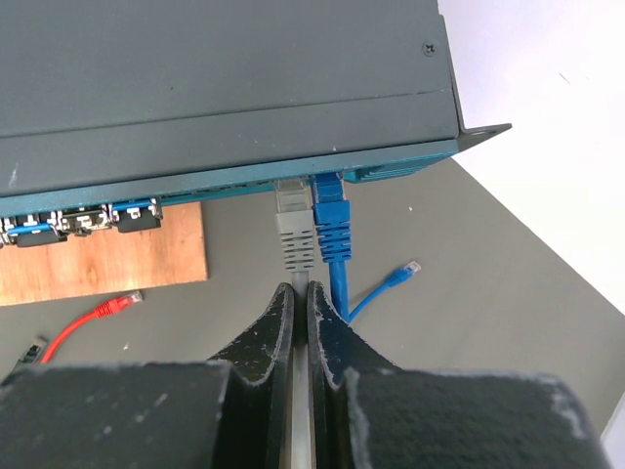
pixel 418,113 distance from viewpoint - 4.8 inches
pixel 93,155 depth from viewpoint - 4.1 inches
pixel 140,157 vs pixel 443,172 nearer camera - Pixel 140,157
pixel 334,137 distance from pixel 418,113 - 1.1 inches
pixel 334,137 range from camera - 4.6 inches
